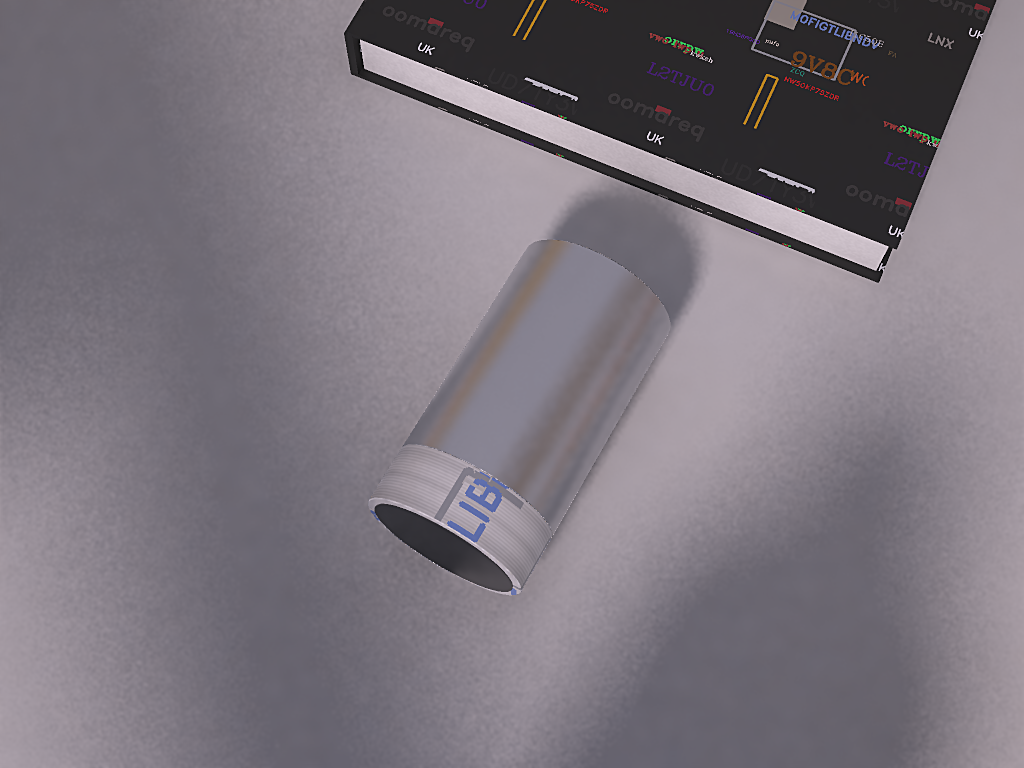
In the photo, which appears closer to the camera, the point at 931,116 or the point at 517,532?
the point at 517,532

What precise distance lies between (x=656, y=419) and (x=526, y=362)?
0.043 m

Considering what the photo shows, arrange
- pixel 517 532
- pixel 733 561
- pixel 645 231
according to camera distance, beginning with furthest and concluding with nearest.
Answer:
pixel 645 231 > pixel 733 561 > pixel 517 532

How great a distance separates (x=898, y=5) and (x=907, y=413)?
3.57 inches

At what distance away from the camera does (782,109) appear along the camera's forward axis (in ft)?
0.995

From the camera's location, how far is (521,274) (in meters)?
0.276

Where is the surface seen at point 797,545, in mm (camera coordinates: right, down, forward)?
(56, 32, 284)

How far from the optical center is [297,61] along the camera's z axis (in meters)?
0.327

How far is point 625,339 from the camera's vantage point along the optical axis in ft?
0.886

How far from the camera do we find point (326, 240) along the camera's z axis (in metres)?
0.310

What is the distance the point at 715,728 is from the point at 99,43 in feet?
0.667

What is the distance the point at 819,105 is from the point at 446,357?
3.75 inches

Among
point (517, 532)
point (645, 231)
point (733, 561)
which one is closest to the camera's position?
point (517, 532)

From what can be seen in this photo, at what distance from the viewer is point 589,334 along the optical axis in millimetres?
266

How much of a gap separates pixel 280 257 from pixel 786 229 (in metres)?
0.108

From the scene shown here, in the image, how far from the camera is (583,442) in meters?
0.265

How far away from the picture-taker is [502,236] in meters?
0.310

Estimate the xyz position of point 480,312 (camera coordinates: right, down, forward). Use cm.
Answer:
(-0.7, -1.5, 30.3)

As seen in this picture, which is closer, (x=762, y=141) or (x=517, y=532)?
(x=517, y=532)

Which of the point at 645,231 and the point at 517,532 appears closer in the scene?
the point at 517,532

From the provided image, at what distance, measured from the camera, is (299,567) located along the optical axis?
11.11 inches

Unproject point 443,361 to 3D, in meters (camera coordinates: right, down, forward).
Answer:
(-0.014, -0.005, 0.299)
